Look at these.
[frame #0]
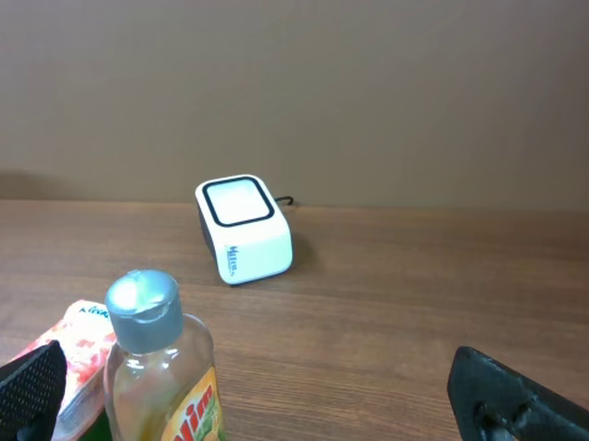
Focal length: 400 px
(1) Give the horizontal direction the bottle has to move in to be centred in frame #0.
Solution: Right
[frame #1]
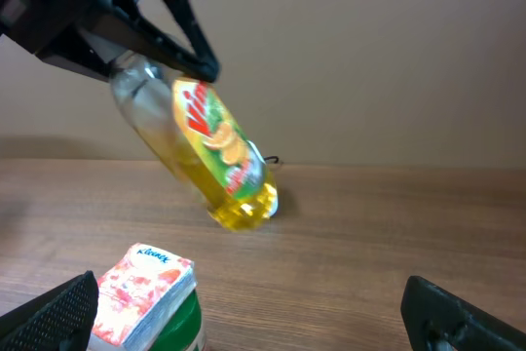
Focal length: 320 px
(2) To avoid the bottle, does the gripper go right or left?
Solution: Right
